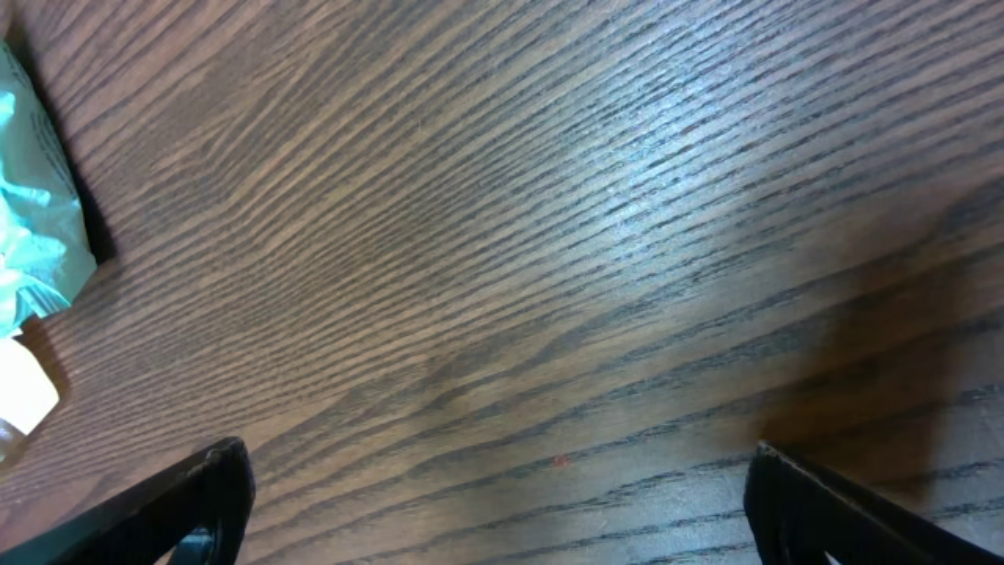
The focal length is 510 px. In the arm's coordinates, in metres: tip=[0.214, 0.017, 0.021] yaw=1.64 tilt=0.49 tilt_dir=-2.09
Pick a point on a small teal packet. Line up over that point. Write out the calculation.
Small teal packet: at (47, 259)
Going straight down, the gripper lands at: (550, 404)
Offset right in the picture ≈ -0.182 m
Offset up in the picture ≈ 0.028 m
Picture right, in the arm's axes = (cos(yaw), sin(yaw)) = (cos(1.64), sin(1.64)) = (-0.069, 0.998)
Picture up, in the arm's axes = (-sin(yaw), cos(yaw)) = (-0.998, -0.069)
Move = offset right × picture right + offset up × picture up = -0.182 × (-0.069, 0.998) + 0.028 × (-0.998, -0.069) = (-0.015, -0.184) m
New position = tip + move = (0.214, 0.017) + (-0.015, -0.184) = (0.199, -0.167) m
Distance to move = √((-0.015)² + (-0.184)²) = 0.185 m
Lined up already (within 0.02 m)? 0.185 ≥ 0.02, so no
